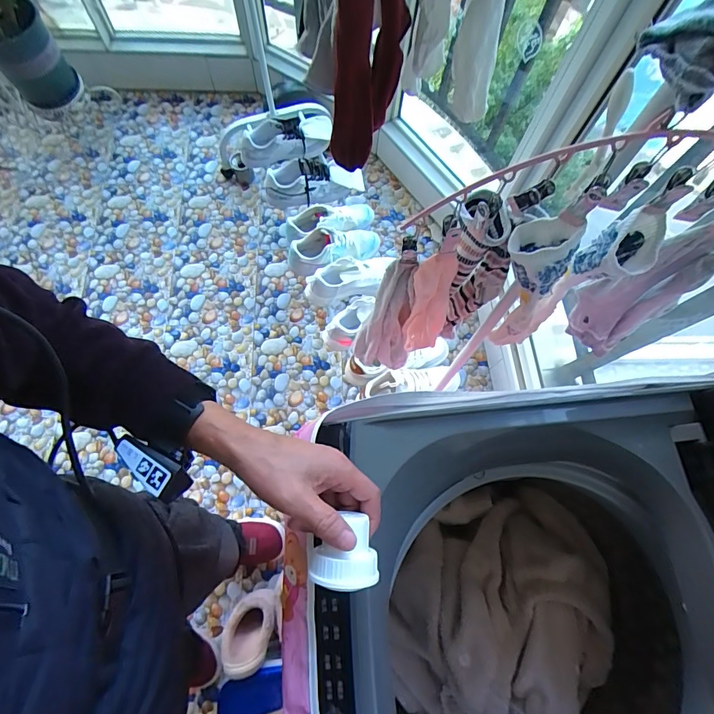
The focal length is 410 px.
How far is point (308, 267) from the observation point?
1.194 meters

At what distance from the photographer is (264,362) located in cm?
136.2

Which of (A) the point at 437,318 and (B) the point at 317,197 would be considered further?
(B) the point at 317,197

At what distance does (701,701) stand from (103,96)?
2.387 m

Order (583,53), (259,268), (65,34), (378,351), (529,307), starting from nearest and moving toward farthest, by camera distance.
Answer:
(529,307) → (378,351) → (583,53) → (259,268) → (65,34)

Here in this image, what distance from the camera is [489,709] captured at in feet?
1.935

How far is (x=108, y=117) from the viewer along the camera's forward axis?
1.671 metres

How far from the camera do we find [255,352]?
1365mm

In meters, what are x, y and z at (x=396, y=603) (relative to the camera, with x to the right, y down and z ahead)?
(0.066, 0.416, 0.689)

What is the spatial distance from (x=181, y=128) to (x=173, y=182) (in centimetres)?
26.4

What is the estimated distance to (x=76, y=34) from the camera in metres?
1.668

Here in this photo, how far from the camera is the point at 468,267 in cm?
48.1

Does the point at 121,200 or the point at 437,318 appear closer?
the point at 437,318

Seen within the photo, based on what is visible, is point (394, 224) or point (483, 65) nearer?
point (483, 65)

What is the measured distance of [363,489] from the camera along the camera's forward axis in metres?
0.354

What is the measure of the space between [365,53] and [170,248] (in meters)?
1.191

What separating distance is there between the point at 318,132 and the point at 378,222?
365 millimetres

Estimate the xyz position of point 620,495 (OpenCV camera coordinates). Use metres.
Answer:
(0.325, 0.171, 0.504)

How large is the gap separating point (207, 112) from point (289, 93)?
0.400m

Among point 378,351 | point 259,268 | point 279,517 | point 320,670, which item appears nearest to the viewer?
point 320,670

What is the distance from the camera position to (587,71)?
0.801 meters

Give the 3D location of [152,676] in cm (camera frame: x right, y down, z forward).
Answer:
(-18.6, 29.0, 37.2)

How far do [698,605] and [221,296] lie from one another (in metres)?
1.380
